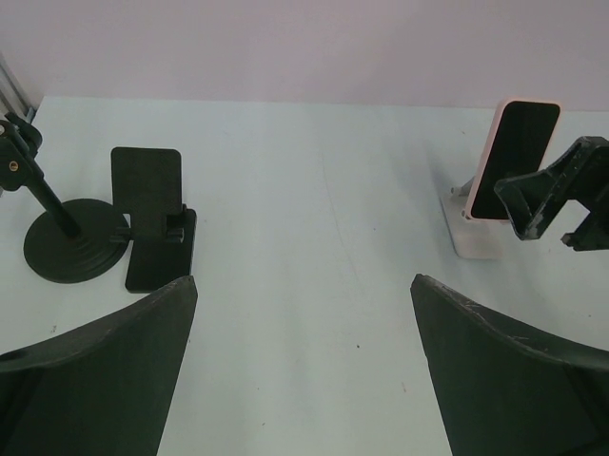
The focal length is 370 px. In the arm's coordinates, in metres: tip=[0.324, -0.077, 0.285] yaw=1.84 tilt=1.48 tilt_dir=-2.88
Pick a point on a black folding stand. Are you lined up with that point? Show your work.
Black folding stand: pixel (152, 223)
Spot straight below the gripper: (275, 399)
Gap right in the image: about -0.138 m
Gap up in the image: about 0.154 m
Image right, in the arm's axes = (cos(yaw), sin(yaw)) = (cos(1.84), sin(1.84)) = (-0.266, 0.964)
Image up, in the arm's axes = (-sin(yaw), cos(yaw)) = (-0.964, -0.266)
Move = gap right * image right + gap up * image up = -0.138 * (-0.266, 0.964) + 0.154 * (-0.964, -0.266) = (-0.112, -0.174) m
Goal = tip + move = (0.324, -0.077) + (-0.112, -0.174) = (0.212, -0.251) m
Distance to move = sqrt((-0.112)^2 + (-0.174)^2) = 0.207 m
Lined up (within 0.02 m)? 0.207 >= 0.02, so no
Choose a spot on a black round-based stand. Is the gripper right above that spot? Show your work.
Black round-based stand: pixel (71, 250)
Spot straight below the gripper: (275, 399)
Gap right in the image: about -0.242 m
Gap up in the image: about 0.151 m
Image right, in the arm's axes = (cos(yaw), sin(yaw)) = (cos(1.84), sin(1.84)) = (-0.266, 0.964)
Image up, in the arm's axes = (-sin(yaw), cos(yaw)) = (-0.964, -0.266)
Move = gap right * image right + gap up * image up = -0.242 * (-0.266, 0.964) + 0.151 * (-0.964, -0.266) = (-0.081, -0.273) m
Goal = tip + move = (0.324, -0.077) + (-0.081, -0.273) = (0.243, -0.350) m
Distance to move = sqrt((-0.081)^2 + (-0.273)^2) = 0.285 m
Lined up (within 0.02 m)? 0.285 >= 0.02, so no
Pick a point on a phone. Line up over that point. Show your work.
Phone: pixel (513, 153)
Spot straight below the gripper: (275, 399)
Gap right in the image: about 0.263 m
Gap up in the image: about 0.249 m
Image right, in the arm's axes = (cos(yaw), sin(yaw)) = (cos(1.84), sin(1.84)) = (-0.266, 0.964)
Image up, in the arm's axes = (-sin(yaw), cos(yaw)) = (-0.964, -0.266)
Move = gap right * image right + gap up * image up = 0.263 * (-0.266, 0.964) + 0.249 * (-0.964, -0.266) = (-0.310, 0.187) m
Goal = tip + move = (0.324, -0.077) + (-0.310, 0.187) = (0.014, 0.110) m
Distance to move = sqrt((-0.310)^2 + 0.187^2) = 0.362 m
Already lined up (within 0.02 m)? 0.362 >= 0.02, so no
